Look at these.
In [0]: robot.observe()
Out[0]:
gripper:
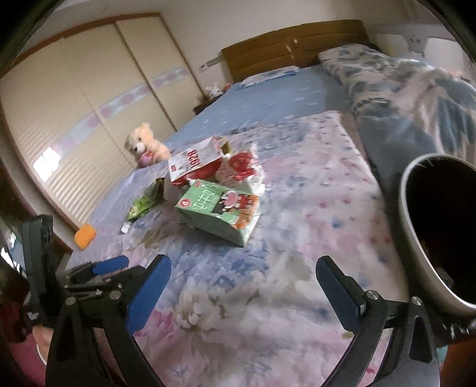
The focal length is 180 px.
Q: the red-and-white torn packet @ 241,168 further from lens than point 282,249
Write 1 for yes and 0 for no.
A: 1
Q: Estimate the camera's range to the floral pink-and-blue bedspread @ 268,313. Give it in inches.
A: 5.0
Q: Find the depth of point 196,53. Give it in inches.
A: 71.3
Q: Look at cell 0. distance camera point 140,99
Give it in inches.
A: 58.7
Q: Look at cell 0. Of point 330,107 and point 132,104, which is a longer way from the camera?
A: point 132,104
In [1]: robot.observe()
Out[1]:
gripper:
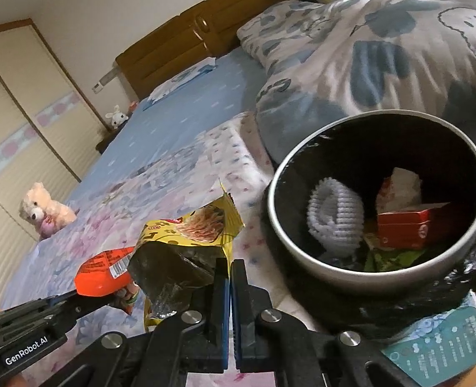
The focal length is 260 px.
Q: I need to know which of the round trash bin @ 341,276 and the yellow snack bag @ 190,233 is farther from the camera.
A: round trash bin
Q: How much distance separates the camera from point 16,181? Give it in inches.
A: 52.5
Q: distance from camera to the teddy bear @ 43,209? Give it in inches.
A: 24.3
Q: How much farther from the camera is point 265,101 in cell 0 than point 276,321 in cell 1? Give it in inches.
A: 33.1
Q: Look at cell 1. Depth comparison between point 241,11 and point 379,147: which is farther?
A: point 241,11
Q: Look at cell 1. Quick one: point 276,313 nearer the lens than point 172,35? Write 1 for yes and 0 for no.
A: 1
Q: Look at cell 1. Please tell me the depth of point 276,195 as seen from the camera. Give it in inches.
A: 9.3
